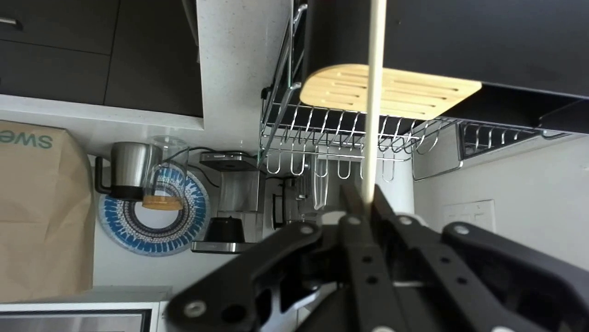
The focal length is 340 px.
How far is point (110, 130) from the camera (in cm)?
98.6
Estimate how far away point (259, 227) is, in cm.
133.7
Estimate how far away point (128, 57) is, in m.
0.976
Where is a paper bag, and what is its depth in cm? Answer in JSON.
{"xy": [48, 212], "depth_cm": 95.3}
